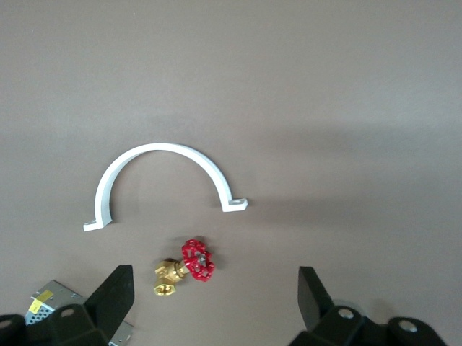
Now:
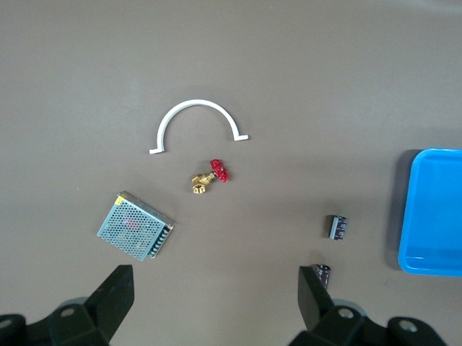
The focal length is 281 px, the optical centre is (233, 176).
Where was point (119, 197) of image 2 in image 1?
[35, 300]
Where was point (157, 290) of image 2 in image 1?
out of view
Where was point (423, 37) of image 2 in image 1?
out of view
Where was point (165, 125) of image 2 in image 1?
[109, 183]
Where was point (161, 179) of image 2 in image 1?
[108, 265]
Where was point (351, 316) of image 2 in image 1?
on the gripper
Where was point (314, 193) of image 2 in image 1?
[354, 289]
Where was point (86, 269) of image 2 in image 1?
out of view
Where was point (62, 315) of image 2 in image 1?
on the gripper
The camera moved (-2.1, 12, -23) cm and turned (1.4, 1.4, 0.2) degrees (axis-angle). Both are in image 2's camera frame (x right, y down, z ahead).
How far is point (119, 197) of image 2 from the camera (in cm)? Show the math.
In image 1: (35, 300)
Lens distortion: small
With the camera's turn undone = (35, 300) rotated by (-1.4, -1.4, -0.2) degrees = (23, 311)
Shift in y = 311 − 197 = 114 px
Pixels from centre = 311 − 176 = 135 px
Depth = (focal length × move down − pixels from centre × move ahead) ÷ shift = (281 × 12 − 135 × (-23)) ÷ 114 = (3372 − (-3105)) ÷ 114 = 6477 ÷ 114 = 56.8 cm
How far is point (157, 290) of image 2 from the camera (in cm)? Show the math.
In image 1: out of view, so can't triangulate
Depth ≈ 62.7 cm
